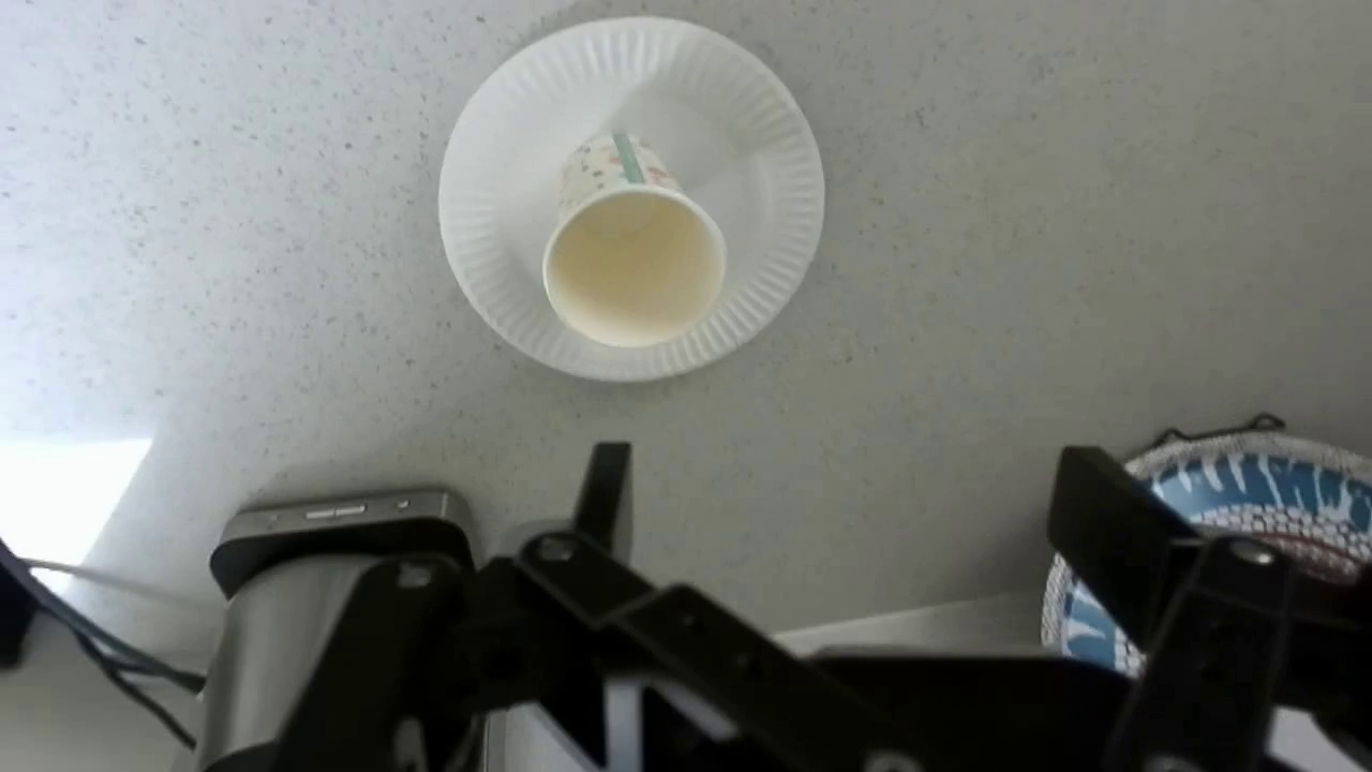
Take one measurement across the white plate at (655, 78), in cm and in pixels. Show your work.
True span ~ 22.1 cm
Edge pixels: (452, 270), (809, 127)
Apparent span = sqrt((809 - 452)**2 + (270 - 127)**2) = 385 px
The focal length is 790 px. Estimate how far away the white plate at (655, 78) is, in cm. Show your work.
Distance = focal length * true span / apparent span = 790 * 22.1 / 385 = 45.3 cm
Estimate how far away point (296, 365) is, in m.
0.502
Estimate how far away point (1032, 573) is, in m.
0.772
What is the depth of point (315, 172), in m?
0.432
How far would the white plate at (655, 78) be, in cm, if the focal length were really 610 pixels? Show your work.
Distance = focal length * true span / apparent span = 610 * 22.1 / 385 = 35.0 cm
